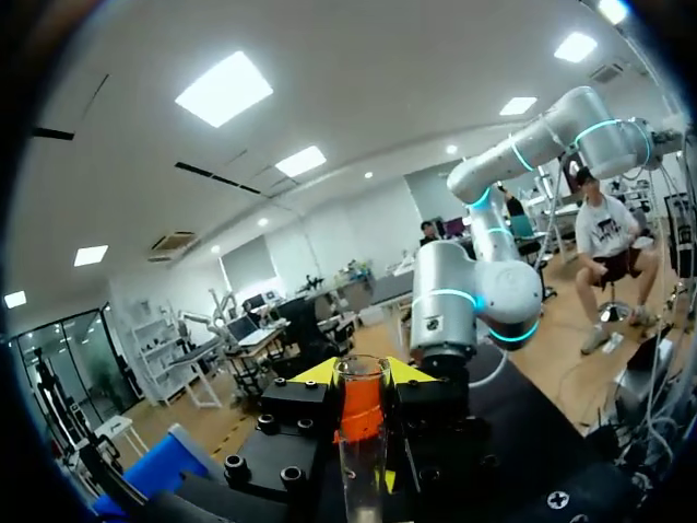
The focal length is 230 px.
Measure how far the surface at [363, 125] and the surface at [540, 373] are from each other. roughly 10.2 feet
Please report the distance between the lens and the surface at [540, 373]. roughly 3.4 feet
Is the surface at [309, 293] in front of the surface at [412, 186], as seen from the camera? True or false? true
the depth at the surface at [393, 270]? roughly 11.0 feet
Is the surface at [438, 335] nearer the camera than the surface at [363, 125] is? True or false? true
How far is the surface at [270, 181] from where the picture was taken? roughly 10.4 feet
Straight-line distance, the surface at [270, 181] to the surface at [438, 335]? roughly 11.3 feet
